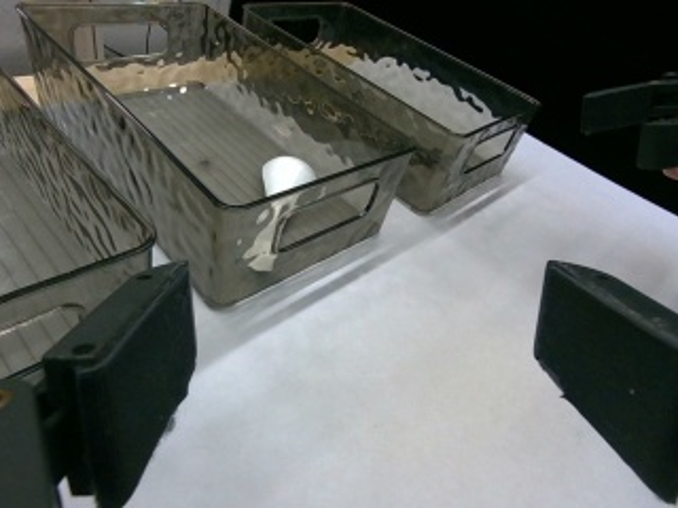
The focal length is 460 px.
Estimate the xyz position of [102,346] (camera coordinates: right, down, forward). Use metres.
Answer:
(-0.034, 0.013, 0.066)

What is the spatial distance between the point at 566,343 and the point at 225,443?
6.76 inches

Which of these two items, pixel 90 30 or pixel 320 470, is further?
pixel 90 30

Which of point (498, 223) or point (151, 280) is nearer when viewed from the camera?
point (151, 280)

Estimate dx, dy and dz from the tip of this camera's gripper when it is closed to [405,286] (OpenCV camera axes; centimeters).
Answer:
(3.8, 1.5, 20.3)

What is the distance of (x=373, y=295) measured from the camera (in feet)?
0.99

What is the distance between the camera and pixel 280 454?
0.21 meters

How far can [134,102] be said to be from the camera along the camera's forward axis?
40.0 cm

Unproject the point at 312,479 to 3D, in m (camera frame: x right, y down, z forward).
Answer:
(-0.012, 0.102, 0.207)

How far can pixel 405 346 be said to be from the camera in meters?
0.28

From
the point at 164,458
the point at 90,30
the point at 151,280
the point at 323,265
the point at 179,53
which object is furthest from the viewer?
the point at 179,53

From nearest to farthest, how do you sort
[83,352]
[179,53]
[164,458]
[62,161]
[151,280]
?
[83,352] < [151,280] < [164,458] < [62,161] < [179,53]

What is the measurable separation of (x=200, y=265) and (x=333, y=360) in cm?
9.0

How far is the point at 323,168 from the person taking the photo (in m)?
0.38

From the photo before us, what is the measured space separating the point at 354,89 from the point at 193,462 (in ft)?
0.98

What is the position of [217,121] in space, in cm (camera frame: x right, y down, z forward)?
(-10.9, -11.9, 41.0)

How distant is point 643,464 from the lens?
69 millimetres

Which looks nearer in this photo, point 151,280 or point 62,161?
point 151,280

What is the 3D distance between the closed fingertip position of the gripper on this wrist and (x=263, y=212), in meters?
0.12

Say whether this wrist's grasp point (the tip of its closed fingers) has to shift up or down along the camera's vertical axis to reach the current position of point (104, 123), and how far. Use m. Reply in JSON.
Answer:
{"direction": "up", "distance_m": 0.087}

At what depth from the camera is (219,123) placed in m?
0.41

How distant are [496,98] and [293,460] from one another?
1.291 feet

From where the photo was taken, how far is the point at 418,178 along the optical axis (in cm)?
37.1

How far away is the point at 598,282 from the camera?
8.1cm

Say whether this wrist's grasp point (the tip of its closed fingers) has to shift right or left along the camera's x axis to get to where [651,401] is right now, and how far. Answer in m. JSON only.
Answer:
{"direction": "right", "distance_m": 0.038}

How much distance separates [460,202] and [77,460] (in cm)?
38.9

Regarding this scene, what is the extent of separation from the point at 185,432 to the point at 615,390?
186 millimetres
